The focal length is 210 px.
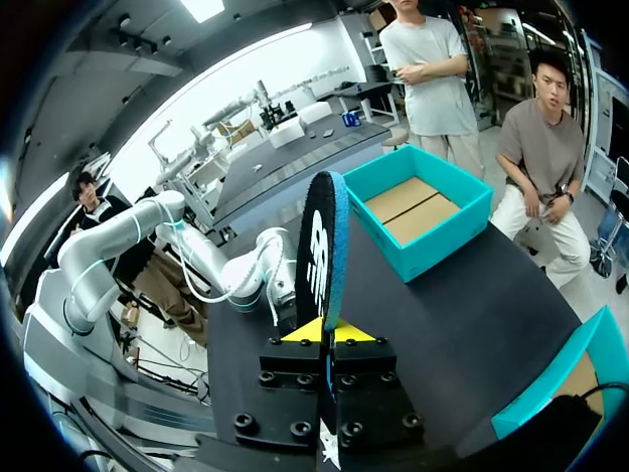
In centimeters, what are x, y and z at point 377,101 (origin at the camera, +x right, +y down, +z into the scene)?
(113.3, -253.7, 324.3)

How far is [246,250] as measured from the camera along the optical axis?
2.872 ft

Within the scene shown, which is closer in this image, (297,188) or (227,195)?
(297,188)

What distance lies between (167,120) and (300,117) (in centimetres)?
134.8

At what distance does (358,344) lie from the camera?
83 mm

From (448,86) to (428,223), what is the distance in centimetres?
79.5

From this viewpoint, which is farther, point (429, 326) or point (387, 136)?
point (387, 136)

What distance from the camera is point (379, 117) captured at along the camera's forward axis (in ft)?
11.569

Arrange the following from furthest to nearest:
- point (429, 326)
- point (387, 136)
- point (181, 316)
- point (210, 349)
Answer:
point (181, 316), point (387, 136), point (210, 349), point (429, 326)

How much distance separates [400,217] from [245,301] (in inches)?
20.15

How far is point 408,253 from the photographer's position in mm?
398

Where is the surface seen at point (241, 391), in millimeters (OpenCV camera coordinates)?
(-211, 422, 438)

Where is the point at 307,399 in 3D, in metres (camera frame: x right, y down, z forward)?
(-0.004, 0.057, 0.058)

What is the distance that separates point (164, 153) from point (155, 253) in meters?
0.865

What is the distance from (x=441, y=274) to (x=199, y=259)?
653mm

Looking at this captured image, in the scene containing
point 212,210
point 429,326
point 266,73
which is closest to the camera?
point 429,326

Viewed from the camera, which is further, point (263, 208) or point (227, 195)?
point (227, 195)

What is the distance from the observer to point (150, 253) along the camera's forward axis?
4.056 ft

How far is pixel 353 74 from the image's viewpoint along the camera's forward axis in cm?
365.6

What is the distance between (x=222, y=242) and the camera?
1.935 meters

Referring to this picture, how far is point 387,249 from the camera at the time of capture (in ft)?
1.562

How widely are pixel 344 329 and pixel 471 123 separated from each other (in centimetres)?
125.0

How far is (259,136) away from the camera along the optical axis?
3831mm
